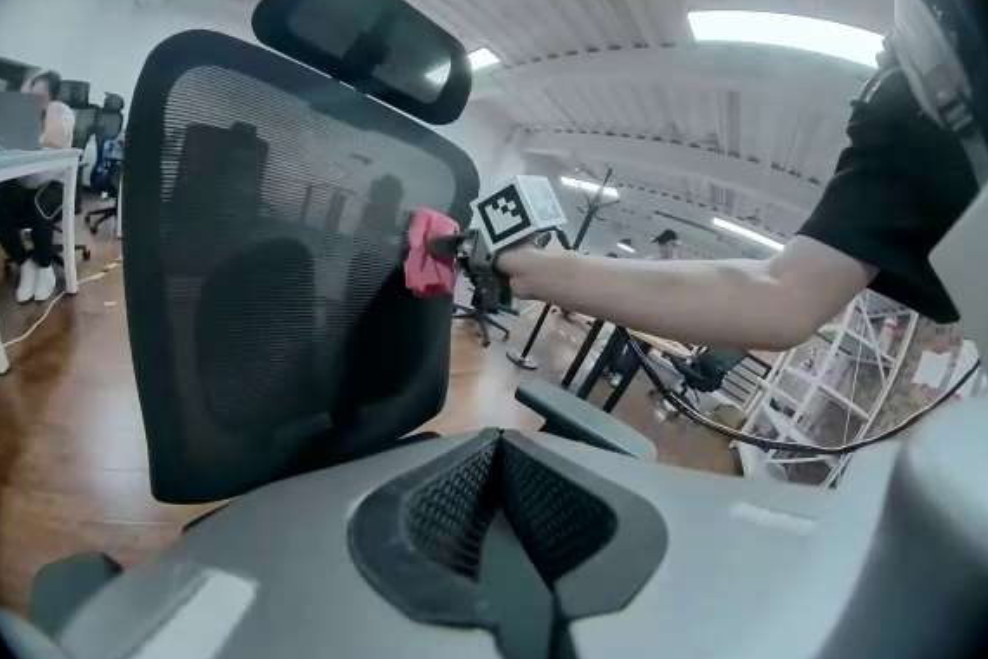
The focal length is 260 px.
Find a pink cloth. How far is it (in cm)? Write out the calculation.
Pixel: (429, 278)
Edges: (428, 298), (433, 213)
Apparent size = sqrt((433 - 428)^2 + (298 - 213)^2) = 85 px
Physical size ≈ 12.6 cm
Distance = focal length * physical size / apparent size = 260 * 12.6 / 85 = 38.5 cm
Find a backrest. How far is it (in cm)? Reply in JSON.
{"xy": [286, 349], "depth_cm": 23.8}
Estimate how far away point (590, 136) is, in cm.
328.5
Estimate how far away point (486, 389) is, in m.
1.566
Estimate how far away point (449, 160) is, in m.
0.391
